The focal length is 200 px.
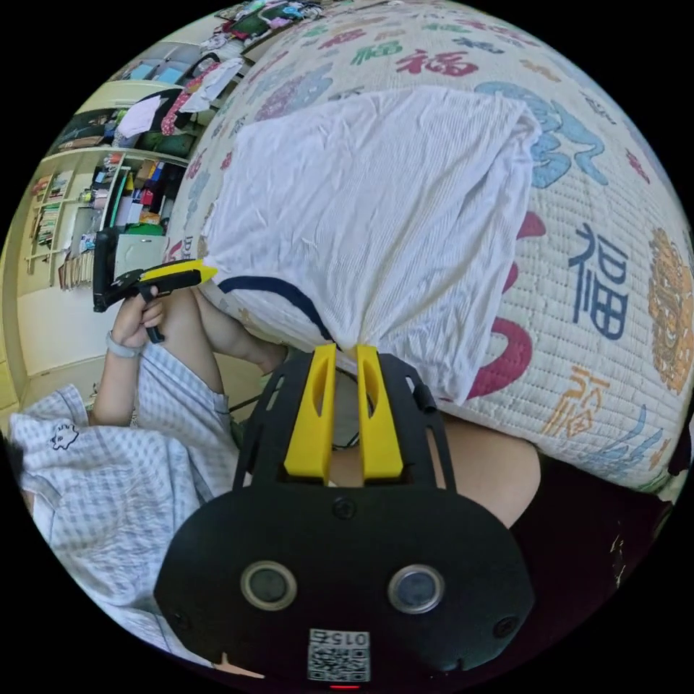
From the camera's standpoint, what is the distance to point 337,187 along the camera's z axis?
0.140 metres

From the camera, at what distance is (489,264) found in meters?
0.101

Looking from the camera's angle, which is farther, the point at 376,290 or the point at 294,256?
the point at 294,256

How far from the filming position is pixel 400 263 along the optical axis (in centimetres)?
12.3

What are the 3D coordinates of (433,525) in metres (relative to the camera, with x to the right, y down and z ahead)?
(0.023, 0.046, 0.039)

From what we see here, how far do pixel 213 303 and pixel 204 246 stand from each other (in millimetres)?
107

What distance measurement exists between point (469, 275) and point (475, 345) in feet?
0.144

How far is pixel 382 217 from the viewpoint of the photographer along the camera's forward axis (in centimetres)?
12.6

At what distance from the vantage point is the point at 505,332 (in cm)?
10.3

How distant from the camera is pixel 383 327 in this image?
0.451 ft

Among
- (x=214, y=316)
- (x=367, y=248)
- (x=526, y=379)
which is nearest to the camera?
(x=526, y=379)

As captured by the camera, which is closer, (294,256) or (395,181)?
(395,181)

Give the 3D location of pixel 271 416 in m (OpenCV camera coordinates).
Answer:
(-0.030, 0.025, 0.074)

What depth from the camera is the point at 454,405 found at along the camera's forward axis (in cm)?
13.9

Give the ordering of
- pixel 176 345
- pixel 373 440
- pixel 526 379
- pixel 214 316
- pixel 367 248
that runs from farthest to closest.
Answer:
pixel 214 316 > pixel 176 345 > pixel 367 248 > pixel 526 379 > pixel 373 440

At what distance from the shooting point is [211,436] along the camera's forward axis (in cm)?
26.3

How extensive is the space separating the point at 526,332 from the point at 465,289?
48 millimetres

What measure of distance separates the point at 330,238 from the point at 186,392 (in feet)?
1.083

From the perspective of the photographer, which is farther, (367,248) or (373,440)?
(367,248)

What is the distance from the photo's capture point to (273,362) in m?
0.508

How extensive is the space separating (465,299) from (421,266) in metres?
0.035

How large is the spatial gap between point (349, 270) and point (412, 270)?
0.046m

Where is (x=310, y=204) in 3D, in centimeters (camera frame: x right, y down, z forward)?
(-3.5, -13.6, 15.7)
